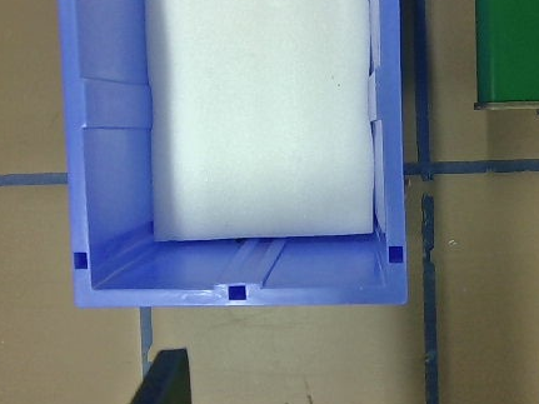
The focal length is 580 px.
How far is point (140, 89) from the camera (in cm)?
43.1
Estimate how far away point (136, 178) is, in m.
0.424
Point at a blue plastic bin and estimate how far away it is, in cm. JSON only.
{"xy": [123, 269], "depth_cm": 38.8}
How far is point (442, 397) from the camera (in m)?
0.481
